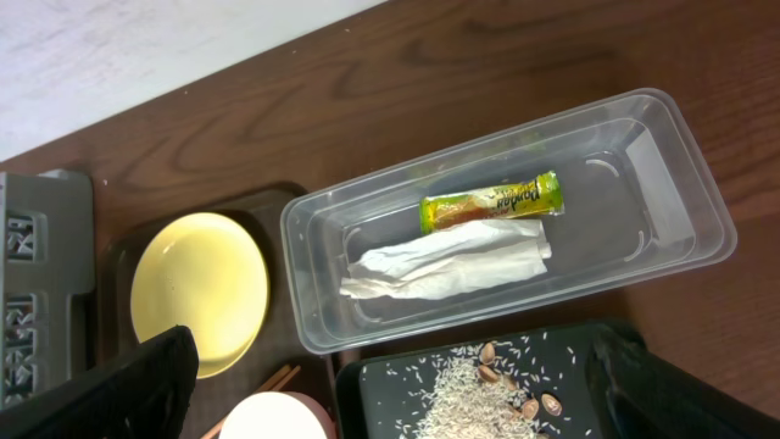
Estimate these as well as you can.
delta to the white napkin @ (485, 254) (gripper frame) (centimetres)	right: 8.8, then down: 10.7, then forward: 24.1
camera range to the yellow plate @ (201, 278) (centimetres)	47.2
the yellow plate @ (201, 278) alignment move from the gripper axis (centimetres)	left: 22.4, then down: 19.1
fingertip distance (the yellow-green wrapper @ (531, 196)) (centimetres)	30.6
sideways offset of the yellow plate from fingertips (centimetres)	left: 22.4
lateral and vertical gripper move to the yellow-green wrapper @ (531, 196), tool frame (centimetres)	right: 13.2, then down: 6.2
